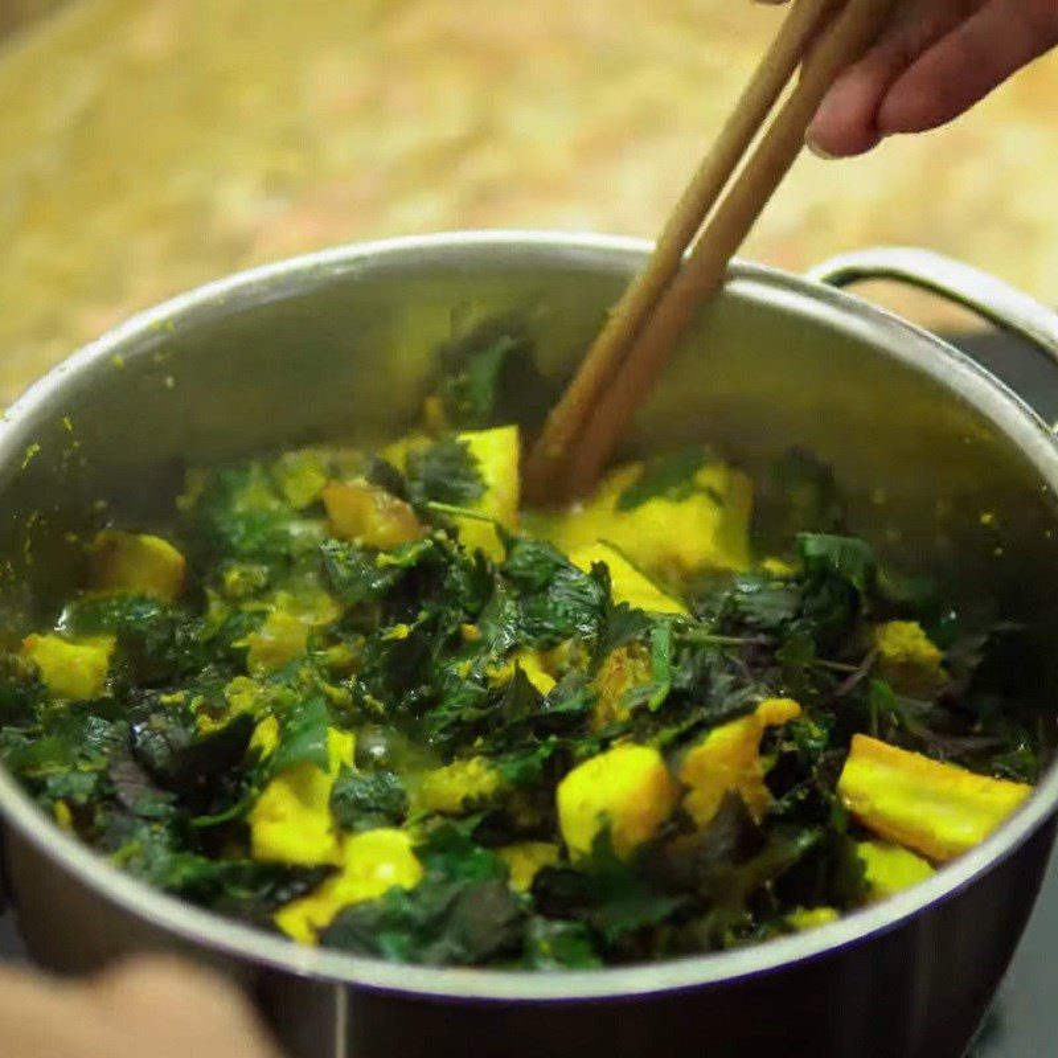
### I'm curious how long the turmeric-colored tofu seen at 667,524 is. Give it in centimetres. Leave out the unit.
5.0

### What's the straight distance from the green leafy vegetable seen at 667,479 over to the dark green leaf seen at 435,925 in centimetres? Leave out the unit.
16.5

